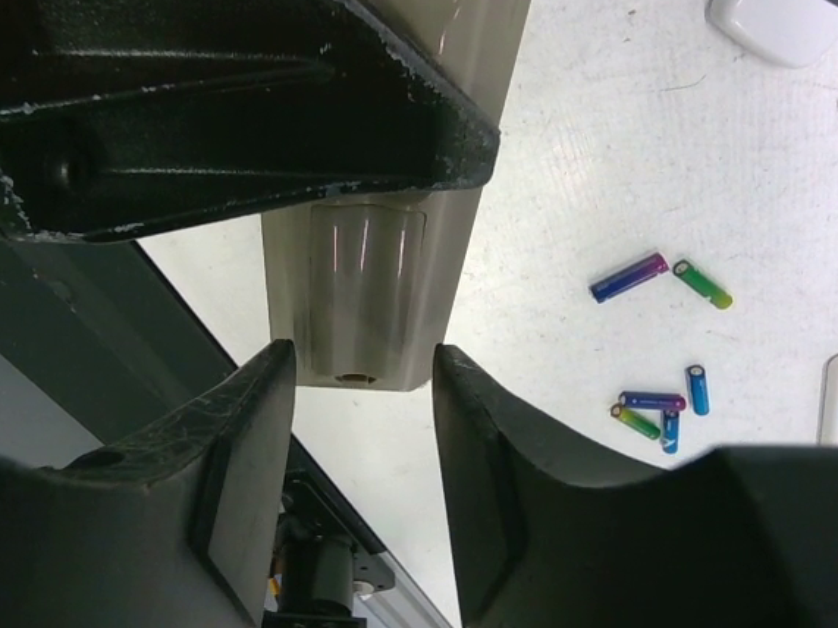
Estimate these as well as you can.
How far left or right of the fingertips is the blue battery @ x=696, y=374 in centimetres? -> right: 21.6
How far left or right of the fingertips is the remote control @ x=778, y=5 in centimetres? -> right: 16.8
What distance along the pointing axis separates the jaws from the remote control @ x=778, y=5 in centimetres? Digits only. -> 15.3
The blue battery @ x=696, y=374 — how far ahead of the fingertips along the approach axis in centimetres? Digits only. -> 11.3
